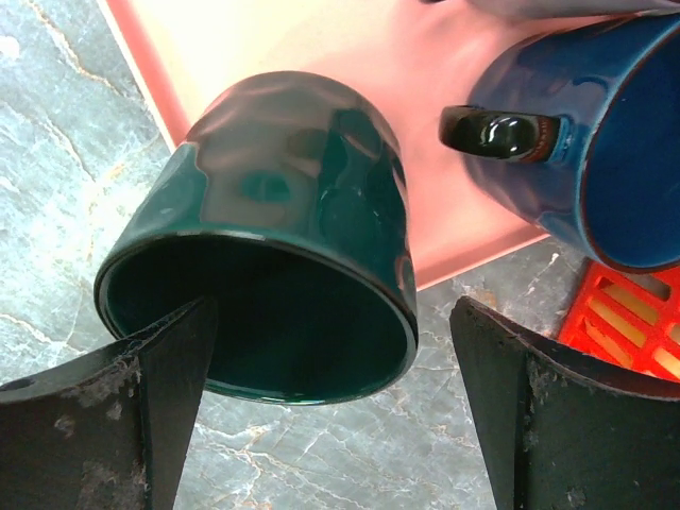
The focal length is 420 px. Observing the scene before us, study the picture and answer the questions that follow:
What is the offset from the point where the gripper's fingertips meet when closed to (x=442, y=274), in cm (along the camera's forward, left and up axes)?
(7.9, -5.9, 0.8)

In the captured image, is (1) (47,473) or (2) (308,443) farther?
(2) (308,443)

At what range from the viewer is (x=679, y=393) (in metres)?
0.063

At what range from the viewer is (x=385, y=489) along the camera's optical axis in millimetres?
312

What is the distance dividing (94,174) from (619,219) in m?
0.230

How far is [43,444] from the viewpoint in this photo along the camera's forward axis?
0.206 ft

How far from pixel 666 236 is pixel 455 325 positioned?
0.101m

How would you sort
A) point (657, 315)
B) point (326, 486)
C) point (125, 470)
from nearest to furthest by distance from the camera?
1. point (125, 470)
2. point (657, 315)
3. point (326, 486)

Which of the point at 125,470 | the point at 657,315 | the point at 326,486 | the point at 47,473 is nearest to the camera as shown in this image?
the point at 47,473

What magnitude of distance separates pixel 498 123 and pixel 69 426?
13.2cm

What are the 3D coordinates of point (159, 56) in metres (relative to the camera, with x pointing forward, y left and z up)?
(0.159, 0.069, 0.077)

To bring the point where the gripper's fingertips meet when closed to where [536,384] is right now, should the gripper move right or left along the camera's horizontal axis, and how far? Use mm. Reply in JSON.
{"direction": "right", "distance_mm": 44}

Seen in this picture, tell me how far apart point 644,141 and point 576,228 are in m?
0.088

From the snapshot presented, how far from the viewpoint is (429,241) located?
0.225m

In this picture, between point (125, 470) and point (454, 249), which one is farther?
point (454, 249)

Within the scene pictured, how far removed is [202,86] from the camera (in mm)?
168

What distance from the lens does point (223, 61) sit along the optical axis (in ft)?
0.544

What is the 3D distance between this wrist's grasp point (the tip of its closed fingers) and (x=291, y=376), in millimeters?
33

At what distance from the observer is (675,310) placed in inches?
8.05

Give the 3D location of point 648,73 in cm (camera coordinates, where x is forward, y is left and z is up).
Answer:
(17.5, -13.2, 7.8)

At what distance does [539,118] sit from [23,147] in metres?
0.190

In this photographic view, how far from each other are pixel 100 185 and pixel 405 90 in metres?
0.140

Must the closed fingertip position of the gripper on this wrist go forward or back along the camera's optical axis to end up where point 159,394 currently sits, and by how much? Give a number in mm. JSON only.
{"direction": "back", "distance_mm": 46}

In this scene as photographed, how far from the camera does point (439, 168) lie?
20.9 centimetres

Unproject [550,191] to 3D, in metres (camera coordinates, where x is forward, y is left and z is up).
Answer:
(0.146, -0.075, 0.023)

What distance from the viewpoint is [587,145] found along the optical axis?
127mm

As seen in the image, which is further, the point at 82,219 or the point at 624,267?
the point at 82,219
